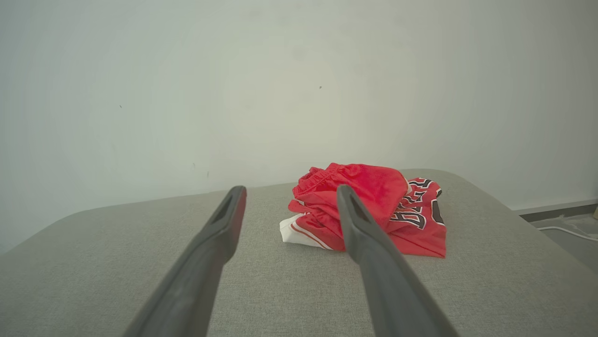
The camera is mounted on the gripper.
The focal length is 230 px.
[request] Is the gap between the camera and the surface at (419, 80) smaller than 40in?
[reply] yes
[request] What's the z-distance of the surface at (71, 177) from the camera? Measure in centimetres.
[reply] 72.7cm
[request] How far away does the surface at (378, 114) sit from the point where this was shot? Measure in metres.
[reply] 0.612m
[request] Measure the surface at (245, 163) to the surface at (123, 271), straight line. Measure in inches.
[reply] 15.5in
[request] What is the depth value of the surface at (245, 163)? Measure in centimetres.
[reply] 68.6cm
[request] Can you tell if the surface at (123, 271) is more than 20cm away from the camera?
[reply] yes
